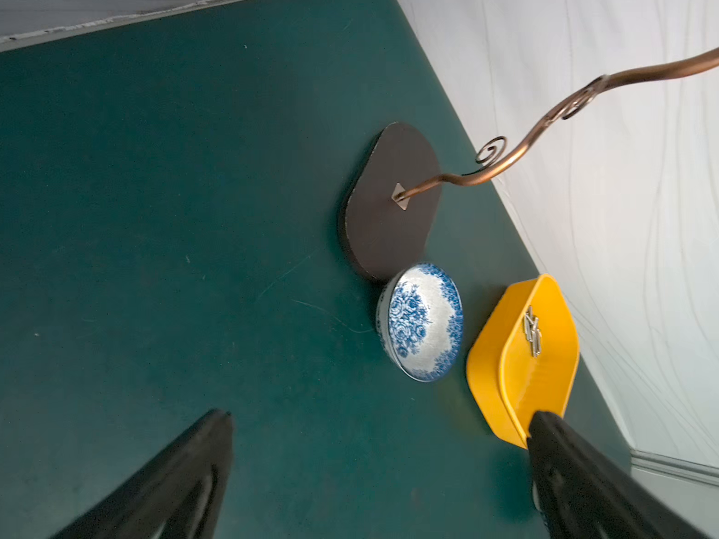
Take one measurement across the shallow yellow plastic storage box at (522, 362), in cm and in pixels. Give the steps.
True size ≈ 23.8 cm
Edges: (500, 438), (549, 275)
Apparent size = √((549 - 500)² + (438 - 275)²) = 170 px
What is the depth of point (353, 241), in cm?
32.7
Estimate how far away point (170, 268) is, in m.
0.236
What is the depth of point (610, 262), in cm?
55.0
